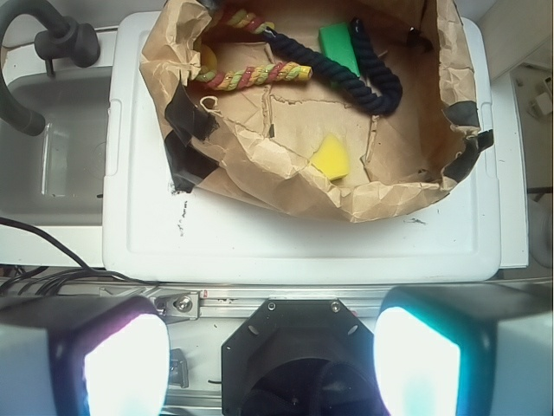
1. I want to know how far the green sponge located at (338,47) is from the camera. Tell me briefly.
Roughly 11.0 in.
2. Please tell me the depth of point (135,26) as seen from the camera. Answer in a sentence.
It's roughly 11.8 in from the lens.
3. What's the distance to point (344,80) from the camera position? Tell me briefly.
Roughly 10.8 in.
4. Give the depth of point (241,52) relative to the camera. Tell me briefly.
11.5 in.
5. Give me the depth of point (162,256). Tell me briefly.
About 11.2 in.
